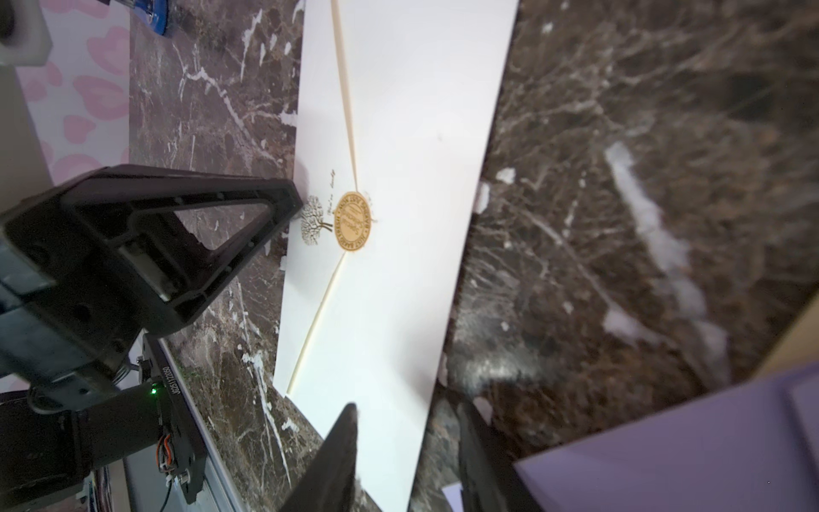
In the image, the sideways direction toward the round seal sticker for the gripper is left.
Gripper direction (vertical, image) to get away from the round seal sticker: down.
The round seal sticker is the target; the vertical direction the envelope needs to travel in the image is down.
